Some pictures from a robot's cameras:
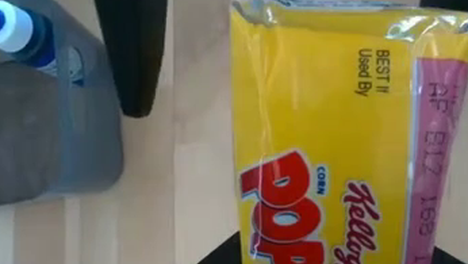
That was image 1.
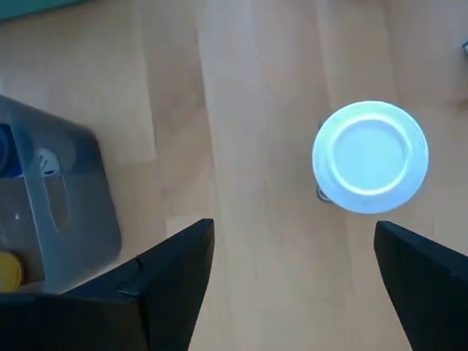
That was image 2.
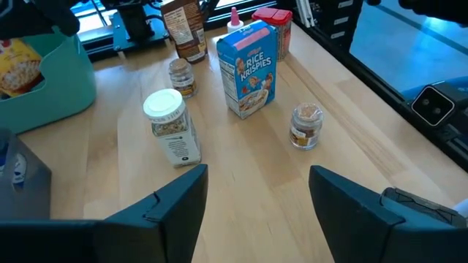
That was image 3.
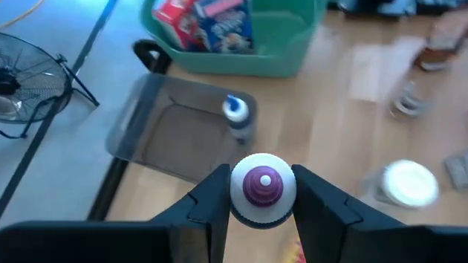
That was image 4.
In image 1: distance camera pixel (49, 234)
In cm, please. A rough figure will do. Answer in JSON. {"answer_cm": 36}
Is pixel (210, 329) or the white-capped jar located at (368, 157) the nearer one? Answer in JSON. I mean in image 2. {"answer": "white-capped jar located at (368, 157)"}
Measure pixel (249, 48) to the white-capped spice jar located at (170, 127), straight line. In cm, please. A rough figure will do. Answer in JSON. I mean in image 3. {"answer_cm": 14}
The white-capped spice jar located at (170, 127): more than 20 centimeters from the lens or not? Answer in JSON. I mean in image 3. {"answer": true}
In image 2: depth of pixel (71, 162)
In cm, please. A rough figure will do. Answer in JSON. {"answer_cm": 24}
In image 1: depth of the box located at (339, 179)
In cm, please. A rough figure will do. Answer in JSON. {"answer_cm": 7}
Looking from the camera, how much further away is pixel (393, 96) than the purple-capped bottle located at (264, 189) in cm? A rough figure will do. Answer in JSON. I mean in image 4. {"answer_cm": 29}
